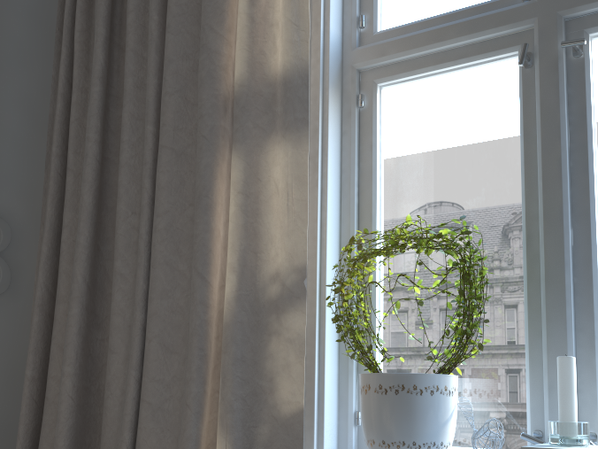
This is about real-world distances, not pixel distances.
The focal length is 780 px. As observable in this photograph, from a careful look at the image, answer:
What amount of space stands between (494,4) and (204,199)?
83 centimetres

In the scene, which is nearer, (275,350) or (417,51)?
(275,350)

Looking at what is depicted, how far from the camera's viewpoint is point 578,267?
5.50 feet

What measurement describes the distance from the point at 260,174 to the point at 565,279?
0.70 metres

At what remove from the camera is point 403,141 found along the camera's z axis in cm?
200

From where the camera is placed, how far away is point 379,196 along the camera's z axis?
201cm

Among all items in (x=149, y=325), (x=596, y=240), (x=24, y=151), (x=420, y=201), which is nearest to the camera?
(x=596, y=240)

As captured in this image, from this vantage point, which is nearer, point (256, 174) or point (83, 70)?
point (256, 174)

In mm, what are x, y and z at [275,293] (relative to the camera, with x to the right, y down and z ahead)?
(-51, 151, 1709)

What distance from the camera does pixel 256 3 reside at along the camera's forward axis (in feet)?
6.12

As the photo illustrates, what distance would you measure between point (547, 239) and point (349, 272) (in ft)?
1.42

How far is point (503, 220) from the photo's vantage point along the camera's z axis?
1.81 meters

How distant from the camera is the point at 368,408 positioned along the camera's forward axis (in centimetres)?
165

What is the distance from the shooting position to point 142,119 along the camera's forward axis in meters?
2.05

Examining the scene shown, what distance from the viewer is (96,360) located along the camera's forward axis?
196 centimetres

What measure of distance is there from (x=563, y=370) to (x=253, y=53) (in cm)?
97

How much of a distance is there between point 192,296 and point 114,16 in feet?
3.00

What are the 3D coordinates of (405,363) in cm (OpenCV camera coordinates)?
(26, 33, 187)

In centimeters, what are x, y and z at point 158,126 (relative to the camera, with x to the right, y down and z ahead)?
(-35, -25, 198)

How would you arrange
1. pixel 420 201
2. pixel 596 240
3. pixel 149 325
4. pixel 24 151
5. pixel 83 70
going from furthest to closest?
pixel 24 151 > pixel 83 70 > pixel 420 201 > pixel 149 325 > pixel 596 240

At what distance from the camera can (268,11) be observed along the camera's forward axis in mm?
1879

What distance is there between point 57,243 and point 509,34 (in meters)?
1.26

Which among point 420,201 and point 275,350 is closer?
point 275,350
